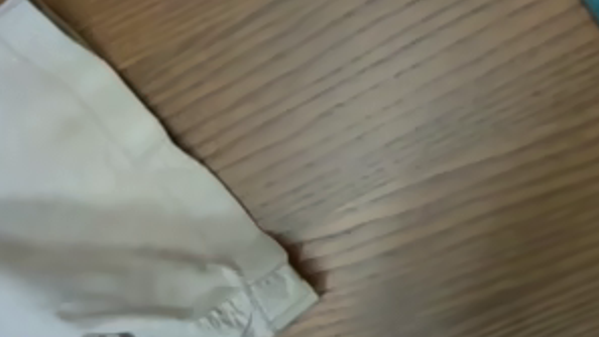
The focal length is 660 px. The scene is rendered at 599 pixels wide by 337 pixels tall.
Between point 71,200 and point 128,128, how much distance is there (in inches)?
2.11

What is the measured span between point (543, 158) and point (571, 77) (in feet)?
0.142

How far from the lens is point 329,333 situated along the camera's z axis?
0.352 metres

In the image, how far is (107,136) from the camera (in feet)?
1.235

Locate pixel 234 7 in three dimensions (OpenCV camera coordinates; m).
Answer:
(-0.035, -0.088, 0.359)

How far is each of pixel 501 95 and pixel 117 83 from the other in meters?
0.210

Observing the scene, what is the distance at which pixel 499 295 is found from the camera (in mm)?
333

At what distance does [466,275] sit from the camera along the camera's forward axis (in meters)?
0.336

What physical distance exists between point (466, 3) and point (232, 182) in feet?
0.515

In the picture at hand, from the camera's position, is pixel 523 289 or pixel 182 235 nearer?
pixel 523 289

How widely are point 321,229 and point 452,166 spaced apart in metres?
0.077

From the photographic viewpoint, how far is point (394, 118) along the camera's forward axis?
1.121ft

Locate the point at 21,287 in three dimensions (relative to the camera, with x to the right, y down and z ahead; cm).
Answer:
(-15.9, 6.8, 39.1)

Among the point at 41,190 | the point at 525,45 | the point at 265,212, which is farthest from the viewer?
the point at 41,190

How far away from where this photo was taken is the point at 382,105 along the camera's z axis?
1.125ft

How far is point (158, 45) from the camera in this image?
369 millimetres

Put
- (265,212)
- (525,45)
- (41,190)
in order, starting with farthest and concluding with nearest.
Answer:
(41,190) → (265,212) → (525,45)

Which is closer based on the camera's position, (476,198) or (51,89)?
(476,198)

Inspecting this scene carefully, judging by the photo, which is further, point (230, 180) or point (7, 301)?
point (7, 301)

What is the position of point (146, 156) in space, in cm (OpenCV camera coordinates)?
(-8.4, -0.7, 37.2)

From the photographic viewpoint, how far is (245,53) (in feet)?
1.176

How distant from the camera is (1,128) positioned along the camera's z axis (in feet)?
1.283

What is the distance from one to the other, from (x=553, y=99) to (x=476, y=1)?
64 millimetres
